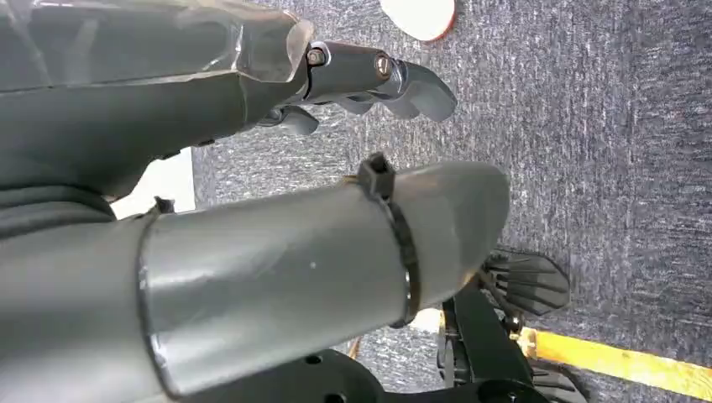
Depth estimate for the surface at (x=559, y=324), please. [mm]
About 547mm
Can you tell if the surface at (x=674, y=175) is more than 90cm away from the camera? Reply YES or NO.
NO
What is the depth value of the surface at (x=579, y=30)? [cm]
About 50.0cm
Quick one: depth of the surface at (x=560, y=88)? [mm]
About 520mm
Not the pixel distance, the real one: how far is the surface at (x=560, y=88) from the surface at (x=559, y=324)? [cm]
About 35.0cm
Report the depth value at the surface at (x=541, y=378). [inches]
About 21.9in
